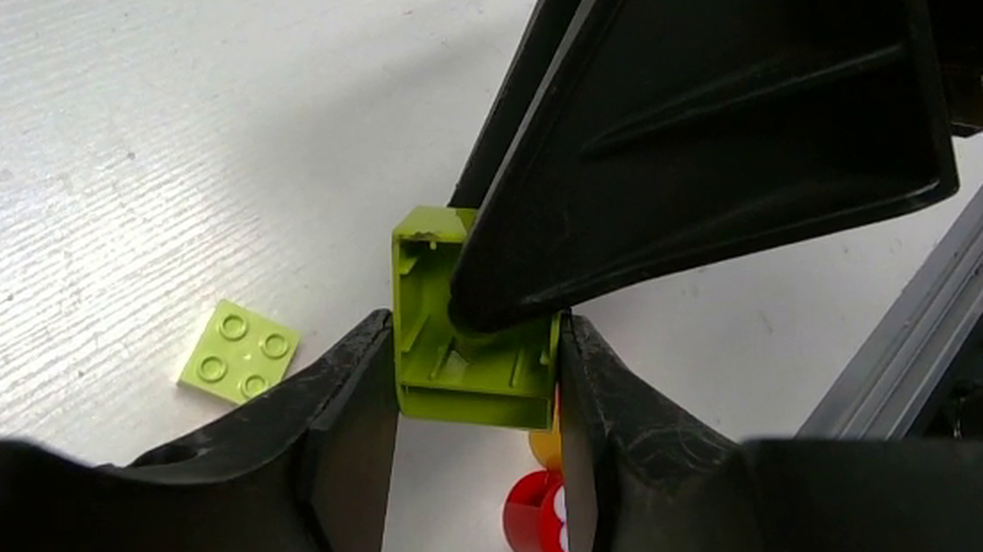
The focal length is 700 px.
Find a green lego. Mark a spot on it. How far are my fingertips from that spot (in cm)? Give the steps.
Where the fingertips would meet: pixel (479, 329), depth ≈ 14.9 cm
Green lego: pixel (243, 355), depth ≈ 24.7 cm
Forward = object depth - fingertip depth = 24.7 - 14.9 = 9.8 cm
Right of the fingertips ≈ -8.8 cm
Down from the fingertips ≈ 2.0 cm
Distance = √(forward² + right² + down²) = √(9.8² + (-8.8)² + 2.0²) = 13.3 cm
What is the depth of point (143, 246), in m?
0.258
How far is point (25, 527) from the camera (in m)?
0.037
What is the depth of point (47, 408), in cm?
23.3
